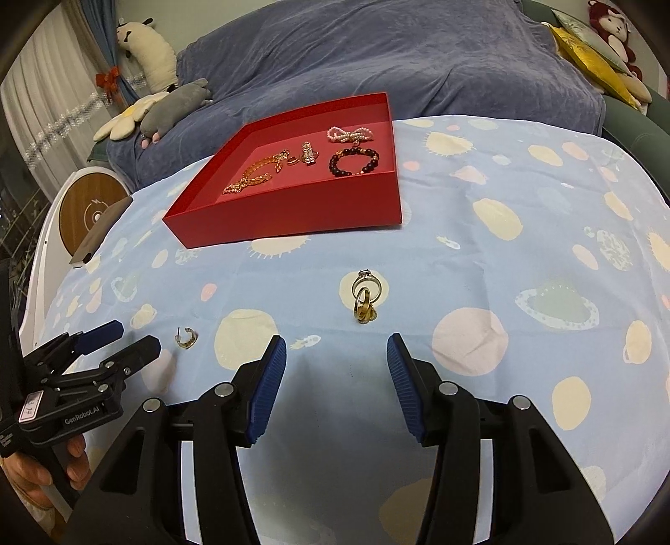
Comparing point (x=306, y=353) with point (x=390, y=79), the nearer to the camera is point (x=306, y=353).
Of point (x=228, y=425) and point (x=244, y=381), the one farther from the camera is point (x=244, y=381).
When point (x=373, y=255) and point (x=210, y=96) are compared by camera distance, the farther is point (x=210, y=96).
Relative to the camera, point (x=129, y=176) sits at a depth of 93.4cm.
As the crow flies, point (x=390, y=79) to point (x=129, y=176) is 126.3cm.
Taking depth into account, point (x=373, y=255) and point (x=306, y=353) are 8.7cm apart.
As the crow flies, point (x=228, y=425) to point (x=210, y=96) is 157.5cm.
